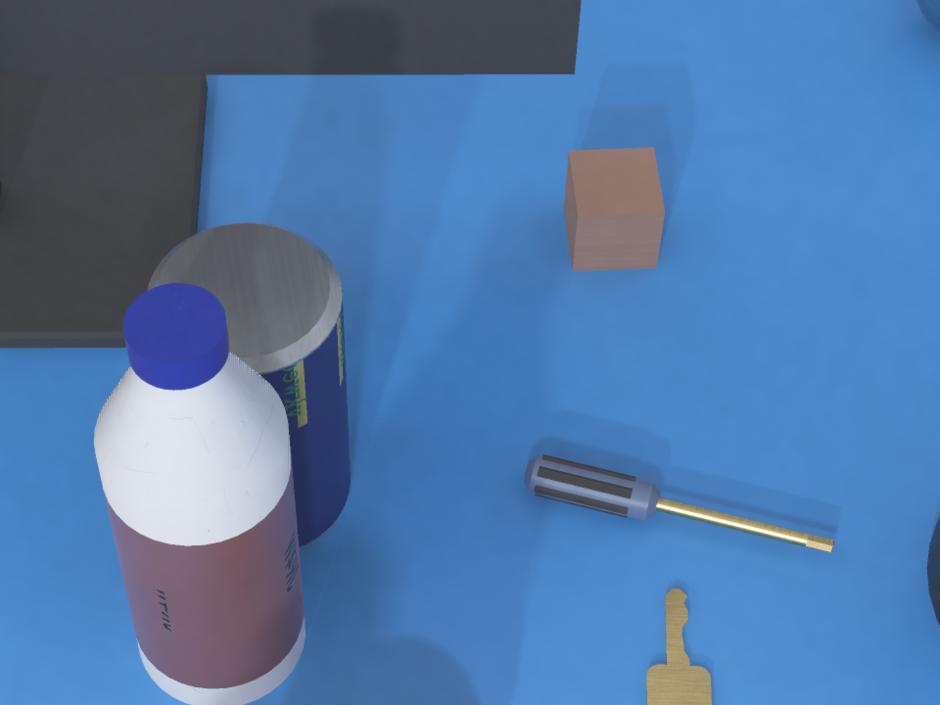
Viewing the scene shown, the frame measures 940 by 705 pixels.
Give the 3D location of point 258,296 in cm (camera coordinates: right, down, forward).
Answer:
(-7.1, -1.9, 67.5)

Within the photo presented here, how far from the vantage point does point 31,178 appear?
854 millimetres

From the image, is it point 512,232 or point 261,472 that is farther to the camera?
point 512,232

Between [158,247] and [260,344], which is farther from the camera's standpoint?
[158,247]

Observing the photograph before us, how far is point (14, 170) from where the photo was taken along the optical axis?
0.856m

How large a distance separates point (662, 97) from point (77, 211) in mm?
264

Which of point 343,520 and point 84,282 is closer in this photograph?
point 343,520

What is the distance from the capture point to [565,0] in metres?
0.776

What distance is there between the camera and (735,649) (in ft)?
2.417

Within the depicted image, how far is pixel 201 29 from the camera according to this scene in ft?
2.570

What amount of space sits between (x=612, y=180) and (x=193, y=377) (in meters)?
0.287

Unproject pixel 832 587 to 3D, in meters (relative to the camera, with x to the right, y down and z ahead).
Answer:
(0.136, 0.088, 0.753)

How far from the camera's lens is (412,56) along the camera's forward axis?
2.617ft

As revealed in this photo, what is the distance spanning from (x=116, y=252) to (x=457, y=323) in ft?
0.473

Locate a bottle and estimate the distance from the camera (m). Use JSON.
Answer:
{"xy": [202, 504], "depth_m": 0.614}

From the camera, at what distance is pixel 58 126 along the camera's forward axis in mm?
872

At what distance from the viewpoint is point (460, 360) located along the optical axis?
2.668ft

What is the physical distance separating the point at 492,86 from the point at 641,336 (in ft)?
0.502
